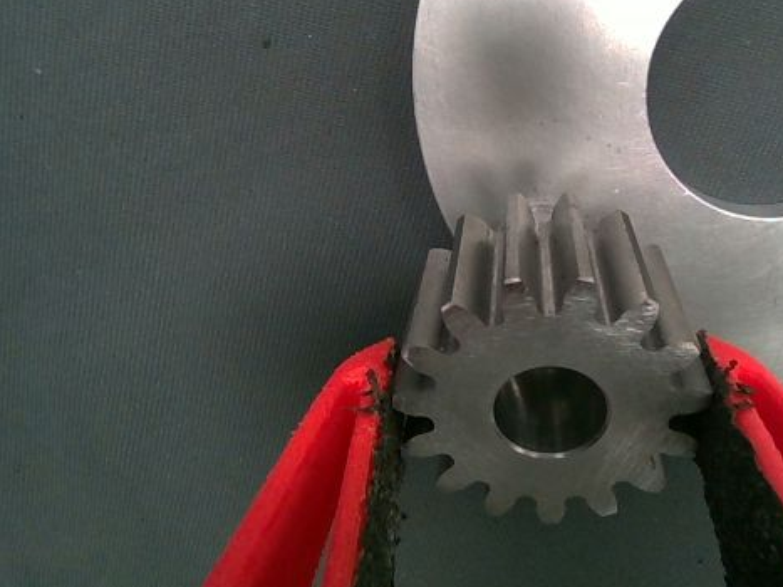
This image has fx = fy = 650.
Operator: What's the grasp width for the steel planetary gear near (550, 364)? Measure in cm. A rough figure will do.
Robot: The steel planetary gear near (550, 364) is approximately 4 cm in width.
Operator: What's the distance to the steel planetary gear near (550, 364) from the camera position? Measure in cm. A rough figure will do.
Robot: From the viewpoint of this photo, the steel planetary gear near (550, 364) is 8 cm away.
